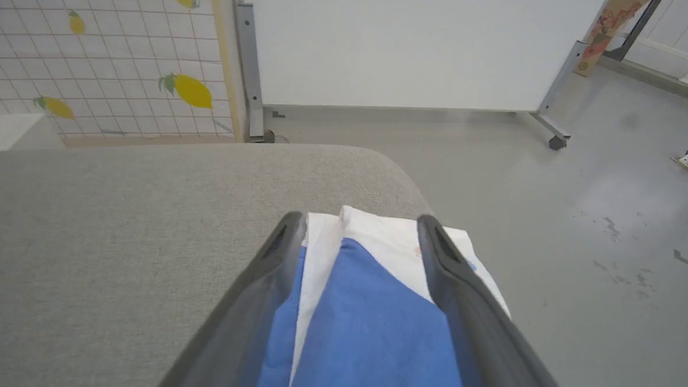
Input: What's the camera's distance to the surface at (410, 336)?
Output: Approx. 0.180 m
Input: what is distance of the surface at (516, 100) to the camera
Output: Approx. 1.159 m
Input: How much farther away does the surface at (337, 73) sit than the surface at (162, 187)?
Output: Approx. 0.679 m
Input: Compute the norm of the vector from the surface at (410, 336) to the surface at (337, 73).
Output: Approx. 0.926 m
